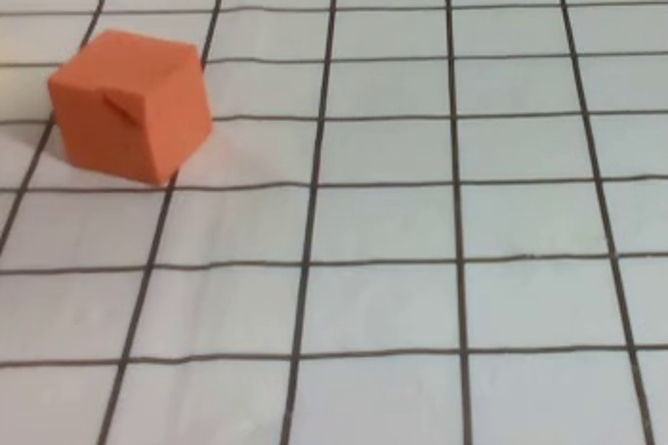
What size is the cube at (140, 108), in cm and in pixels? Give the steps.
Physical size ~ 4.5 cm
Edges: (50, 92), (211, 121)
Size in pixels = sqrt((211 - 50)**2 + (121 - 92)**2) = 164 px
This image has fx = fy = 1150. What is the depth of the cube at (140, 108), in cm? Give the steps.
Distance from the camera = focal length * physical size / size in pixels = 1150 * 4.5 / 164 = 31.6 cm
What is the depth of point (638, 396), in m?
0.278
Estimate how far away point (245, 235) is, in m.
0.316
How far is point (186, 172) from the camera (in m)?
0.336
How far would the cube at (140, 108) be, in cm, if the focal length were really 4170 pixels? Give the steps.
Distance from the camera = focal length * physical size / size in pixels = 4170 * 4.5 / 164 = 114.4 cm
